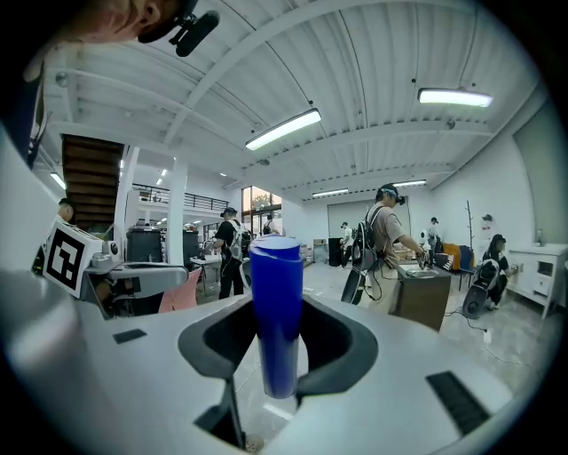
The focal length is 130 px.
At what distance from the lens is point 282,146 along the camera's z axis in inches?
93.30

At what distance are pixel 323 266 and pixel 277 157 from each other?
12.867ft

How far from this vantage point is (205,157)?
2338mm

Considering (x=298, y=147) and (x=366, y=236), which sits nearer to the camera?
(x=366, y=236)

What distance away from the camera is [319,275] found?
3.60 m

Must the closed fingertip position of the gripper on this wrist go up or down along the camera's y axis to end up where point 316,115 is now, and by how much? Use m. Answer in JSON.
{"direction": "up", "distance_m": 1.421}

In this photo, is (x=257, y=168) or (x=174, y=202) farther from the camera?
(x=257, y=168)

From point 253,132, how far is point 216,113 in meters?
0.69

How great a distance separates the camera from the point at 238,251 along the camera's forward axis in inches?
69.55

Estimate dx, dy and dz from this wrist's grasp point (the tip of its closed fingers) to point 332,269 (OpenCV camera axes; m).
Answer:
(1.683, 1.252, 4.034)

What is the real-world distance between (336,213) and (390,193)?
4.02 metres

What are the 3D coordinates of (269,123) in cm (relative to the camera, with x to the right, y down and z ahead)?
(-18.5, -166.3, 175.6)

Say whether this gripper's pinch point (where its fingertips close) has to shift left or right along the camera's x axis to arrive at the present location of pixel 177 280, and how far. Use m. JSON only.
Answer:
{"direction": "left", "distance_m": 0.128}

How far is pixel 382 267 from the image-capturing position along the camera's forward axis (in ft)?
3.20

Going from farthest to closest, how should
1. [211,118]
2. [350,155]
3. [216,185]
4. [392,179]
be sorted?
[216,185]
[392,179]
[350,155]
[211,118]

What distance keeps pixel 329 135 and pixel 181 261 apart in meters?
3.33

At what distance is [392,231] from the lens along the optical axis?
2.885 ft

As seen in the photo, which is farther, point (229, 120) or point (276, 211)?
point (276, 211)

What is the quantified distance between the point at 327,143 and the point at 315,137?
9.92 inches

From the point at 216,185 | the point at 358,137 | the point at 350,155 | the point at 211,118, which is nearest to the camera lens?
the point at 211,118

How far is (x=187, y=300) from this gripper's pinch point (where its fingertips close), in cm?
143.2

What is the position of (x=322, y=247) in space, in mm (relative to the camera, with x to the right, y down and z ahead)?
(1676, 712, 5270)

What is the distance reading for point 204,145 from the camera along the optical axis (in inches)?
82.79

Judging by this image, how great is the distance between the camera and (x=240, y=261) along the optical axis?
1.80 meters

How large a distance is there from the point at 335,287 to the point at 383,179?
3.38 meters

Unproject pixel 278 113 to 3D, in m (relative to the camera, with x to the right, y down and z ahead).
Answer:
(-0.043, -1.678, 1.568)

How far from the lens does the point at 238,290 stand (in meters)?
1.91
